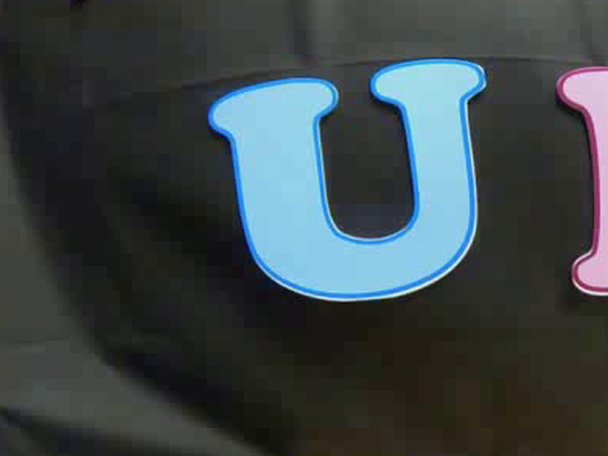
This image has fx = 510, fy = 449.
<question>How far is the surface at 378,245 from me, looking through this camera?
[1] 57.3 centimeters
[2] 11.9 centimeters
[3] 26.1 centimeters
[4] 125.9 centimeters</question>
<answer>[1] 57.3 centimeters</answer>
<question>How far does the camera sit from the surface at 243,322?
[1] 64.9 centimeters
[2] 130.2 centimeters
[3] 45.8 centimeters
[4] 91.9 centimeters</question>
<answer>[1] 64.9 centimeters</answer>
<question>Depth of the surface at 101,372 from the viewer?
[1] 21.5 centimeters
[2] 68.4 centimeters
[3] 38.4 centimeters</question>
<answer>[2] 68.4 centimeters</answer>
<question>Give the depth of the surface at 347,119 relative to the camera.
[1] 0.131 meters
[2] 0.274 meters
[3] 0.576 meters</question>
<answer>[3] 0.576 meters</answer>
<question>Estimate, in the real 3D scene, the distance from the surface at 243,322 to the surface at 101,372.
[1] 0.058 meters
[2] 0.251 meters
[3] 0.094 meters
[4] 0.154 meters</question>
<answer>[2] 0.251 meters</answer>
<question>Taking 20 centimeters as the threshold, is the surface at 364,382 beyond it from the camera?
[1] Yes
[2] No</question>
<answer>[1] Yes</answer>
